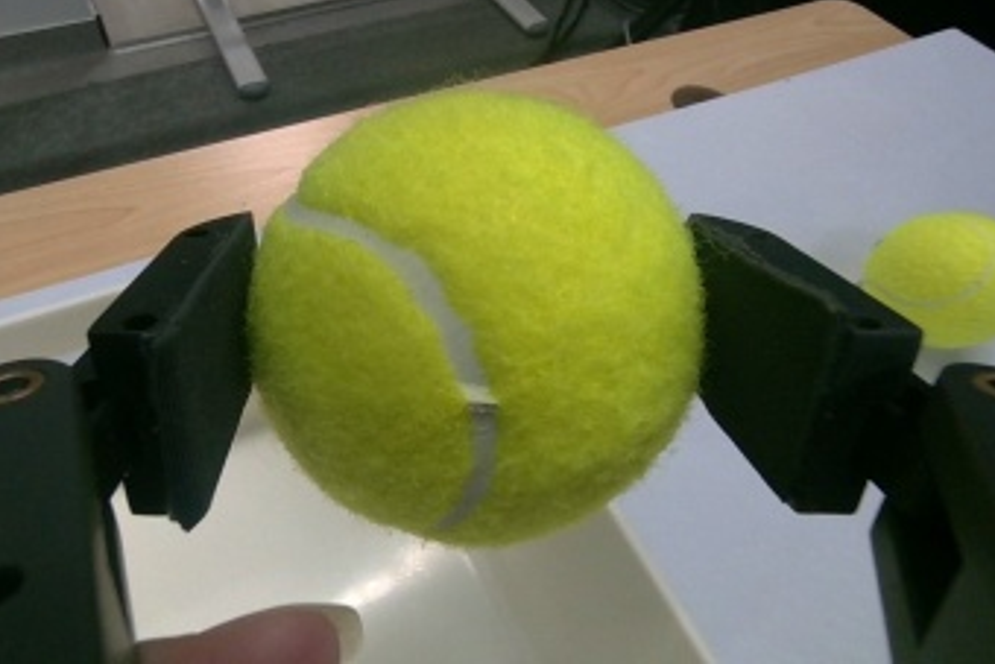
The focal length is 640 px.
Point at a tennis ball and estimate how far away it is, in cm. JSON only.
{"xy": [475, 320], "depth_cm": 6.2}
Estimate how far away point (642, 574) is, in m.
0.16
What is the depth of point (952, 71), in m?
0.49
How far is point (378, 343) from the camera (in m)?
0.06
